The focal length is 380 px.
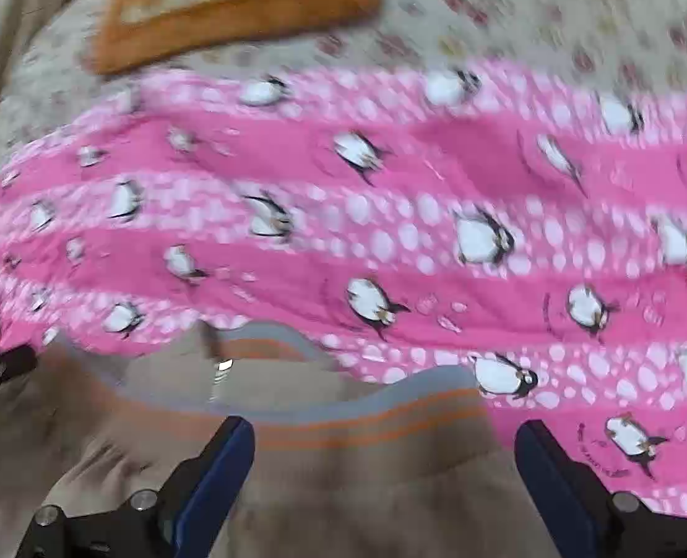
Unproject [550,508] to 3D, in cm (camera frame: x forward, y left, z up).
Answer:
(7.3, -5.2, -5.8)

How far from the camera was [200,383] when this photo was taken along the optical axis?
0.251 m

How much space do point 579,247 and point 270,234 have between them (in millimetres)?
269

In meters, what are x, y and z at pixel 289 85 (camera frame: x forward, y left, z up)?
(0.339, 0.057, 0.192)

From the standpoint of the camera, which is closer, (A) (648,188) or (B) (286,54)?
(A) (648,188)

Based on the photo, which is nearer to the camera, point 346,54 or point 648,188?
point 648,188

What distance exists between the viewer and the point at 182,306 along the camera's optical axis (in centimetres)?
36.6

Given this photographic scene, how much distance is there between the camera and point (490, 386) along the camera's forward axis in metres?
0.265

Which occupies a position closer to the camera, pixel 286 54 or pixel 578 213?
pixel 578 213

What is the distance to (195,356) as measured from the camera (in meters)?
0.279

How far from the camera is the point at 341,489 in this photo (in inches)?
6.51

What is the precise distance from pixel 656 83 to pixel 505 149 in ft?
0.760

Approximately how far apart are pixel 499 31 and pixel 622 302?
28.4cm

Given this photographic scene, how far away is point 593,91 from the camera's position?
28.5 cm

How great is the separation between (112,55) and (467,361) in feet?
1.832

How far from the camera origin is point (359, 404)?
0.198 metres

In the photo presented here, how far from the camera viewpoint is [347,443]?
0.597 ft

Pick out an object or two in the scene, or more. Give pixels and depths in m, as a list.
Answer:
- striped ribbed hem (374, 417): 0.188 m
